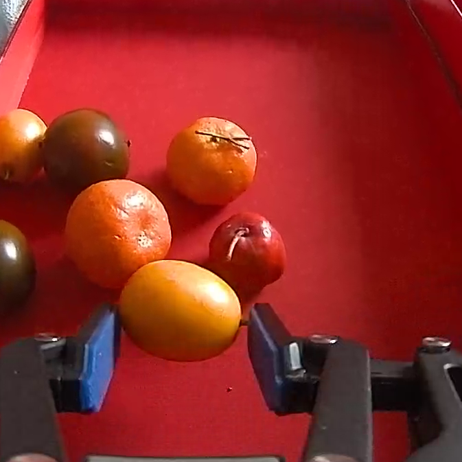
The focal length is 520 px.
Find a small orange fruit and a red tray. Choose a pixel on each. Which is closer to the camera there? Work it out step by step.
Small orange fruit: at (116, 224), depth ≈ 18.9 cm
Red tray: at (375, 106), depth ≈ 28.6 cm
Comparison: 18.9 < 28.6
Closer to the camera: small orange fruit
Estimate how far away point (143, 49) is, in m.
0.307
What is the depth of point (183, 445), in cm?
17.5
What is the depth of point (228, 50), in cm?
30.8
